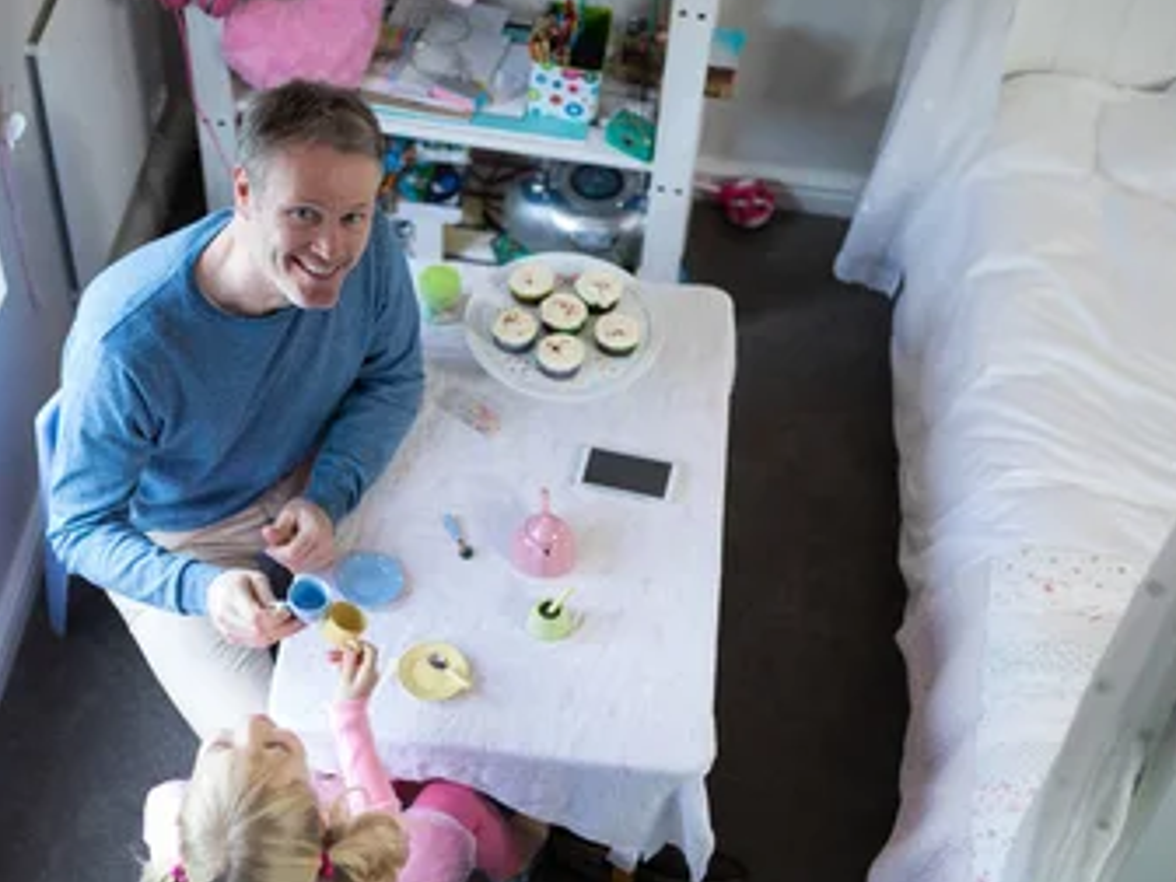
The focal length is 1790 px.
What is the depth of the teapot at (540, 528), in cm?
222.5
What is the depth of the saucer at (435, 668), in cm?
214.8
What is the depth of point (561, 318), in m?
2.479
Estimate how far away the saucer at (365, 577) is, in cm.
223.1
